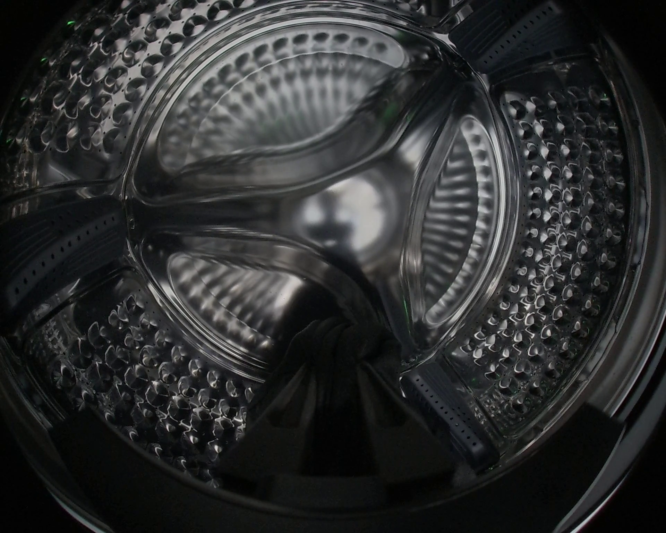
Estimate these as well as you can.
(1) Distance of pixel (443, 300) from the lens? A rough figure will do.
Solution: Approx. 9 inches
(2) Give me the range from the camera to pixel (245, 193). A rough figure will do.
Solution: Approx. 6 inches
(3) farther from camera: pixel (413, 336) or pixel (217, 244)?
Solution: Pixel (413, 336)
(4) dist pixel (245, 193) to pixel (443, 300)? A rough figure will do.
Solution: Approx. 11 inches
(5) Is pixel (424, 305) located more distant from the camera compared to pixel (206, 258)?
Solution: Yep
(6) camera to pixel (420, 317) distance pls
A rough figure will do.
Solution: Approx. 9 inches
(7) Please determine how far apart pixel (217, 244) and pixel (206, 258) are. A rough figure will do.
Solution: Approx. 1 inch
